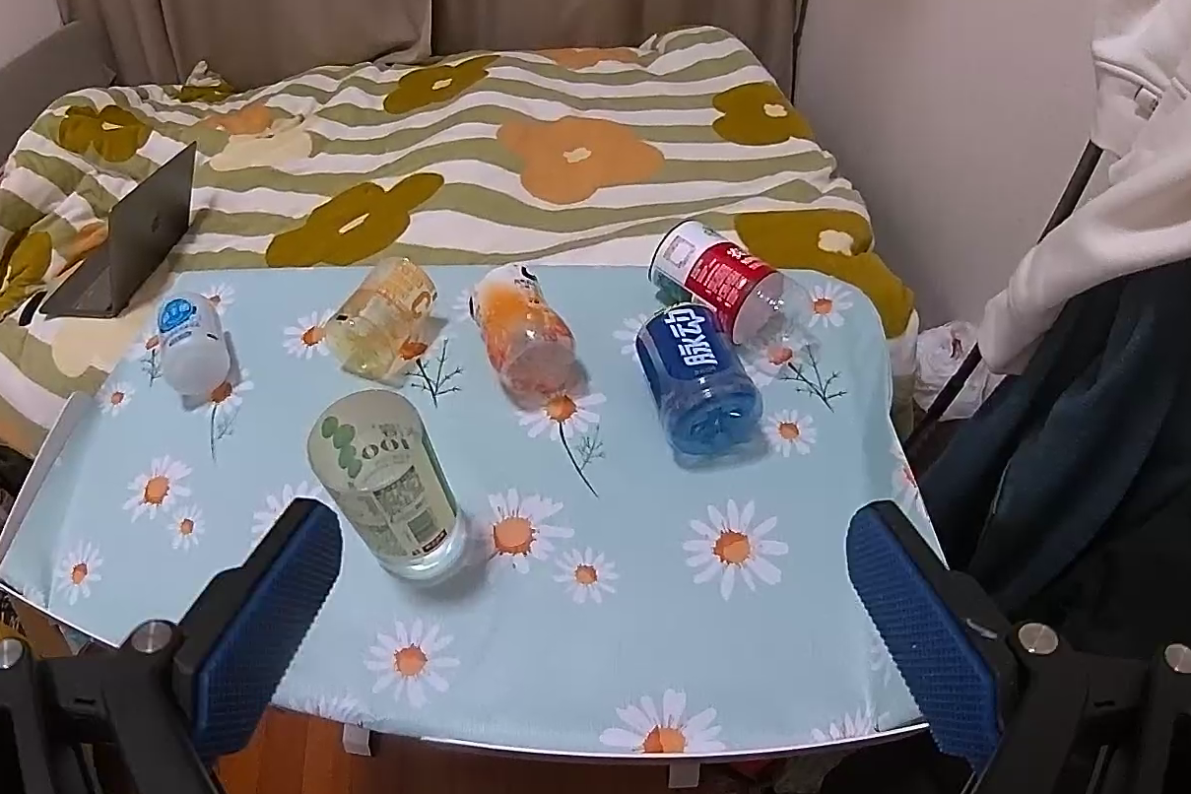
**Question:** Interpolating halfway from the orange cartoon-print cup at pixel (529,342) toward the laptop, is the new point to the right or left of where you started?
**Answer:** left

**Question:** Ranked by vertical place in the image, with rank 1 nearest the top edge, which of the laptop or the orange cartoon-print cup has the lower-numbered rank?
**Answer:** the laptop

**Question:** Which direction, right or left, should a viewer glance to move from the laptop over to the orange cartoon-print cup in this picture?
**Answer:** right

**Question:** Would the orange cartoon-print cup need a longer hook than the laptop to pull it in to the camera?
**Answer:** no

